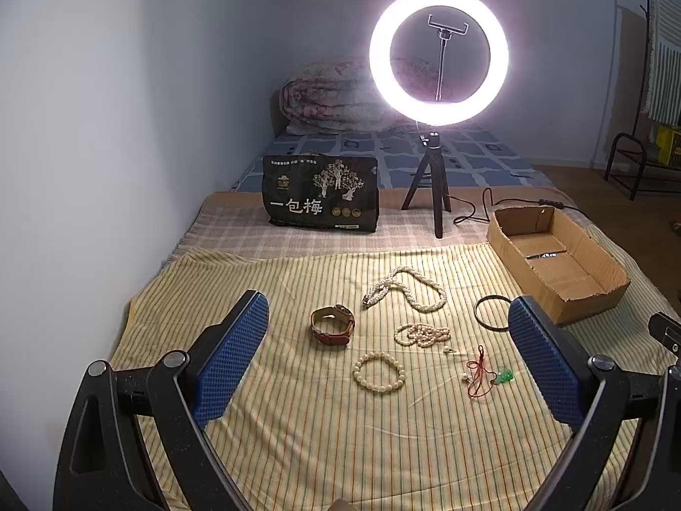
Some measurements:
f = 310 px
how far away is the black printed bag at x=321, y=199 from the striped yellow bedspread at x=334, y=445 Answer: 43.9 cm
Work out how far the brown leather watch at x=332, y=325 is from the tripod at x=435, y=164. Answer: 35.9 cm
I'd like to know the width of the black printed bag. Answer: 14.7 cm
Which is the far one, the striped yellow bedspread or the black printed bag? Answer: The black printed bag
Work out which of the brown leather watch and the tripod is closer to the camera. Answer: The brown leather watch
